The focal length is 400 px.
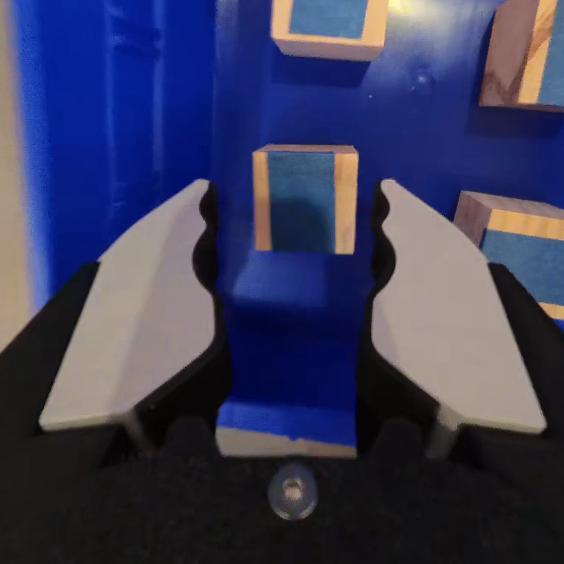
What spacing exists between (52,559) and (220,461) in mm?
19

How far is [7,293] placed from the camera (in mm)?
230

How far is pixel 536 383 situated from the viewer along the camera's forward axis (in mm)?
68

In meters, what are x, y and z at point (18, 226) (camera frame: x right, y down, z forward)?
(-0.137, -0.031, 0.213)

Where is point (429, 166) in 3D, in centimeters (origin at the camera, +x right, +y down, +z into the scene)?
(6.7, -5.3, 17.2)

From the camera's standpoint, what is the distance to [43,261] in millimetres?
101

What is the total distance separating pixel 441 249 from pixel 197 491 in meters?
0.07

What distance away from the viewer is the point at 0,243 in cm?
21.8

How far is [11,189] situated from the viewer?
20.5 cm

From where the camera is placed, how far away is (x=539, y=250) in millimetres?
143

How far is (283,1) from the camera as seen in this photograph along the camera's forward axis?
119 mm

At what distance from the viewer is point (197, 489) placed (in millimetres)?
55

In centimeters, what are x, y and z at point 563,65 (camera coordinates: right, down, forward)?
(9.2, -7.1, 11.7)

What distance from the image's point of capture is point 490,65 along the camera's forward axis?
0.15m
